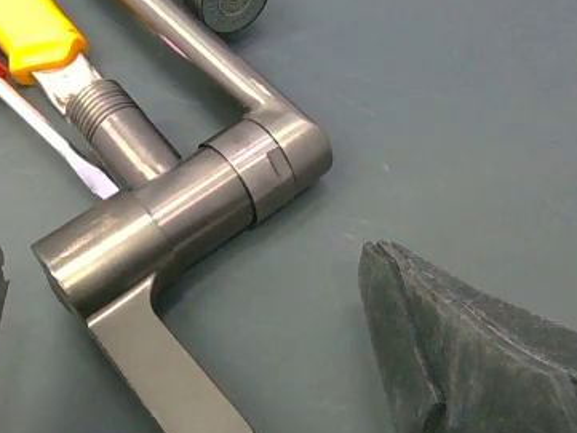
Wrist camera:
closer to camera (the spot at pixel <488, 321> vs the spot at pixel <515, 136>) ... spot at pixel <488, 321>
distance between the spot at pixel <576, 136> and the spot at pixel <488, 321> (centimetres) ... 13
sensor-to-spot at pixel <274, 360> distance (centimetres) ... 17
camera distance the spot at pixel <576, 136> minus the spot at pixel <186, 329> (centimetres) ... 3
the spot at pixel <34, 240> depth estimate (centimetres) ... 18
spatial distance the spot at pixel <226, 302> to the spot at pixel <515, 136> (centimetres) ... 10
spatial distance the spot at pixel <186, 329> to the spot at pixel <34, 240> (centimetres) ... 6
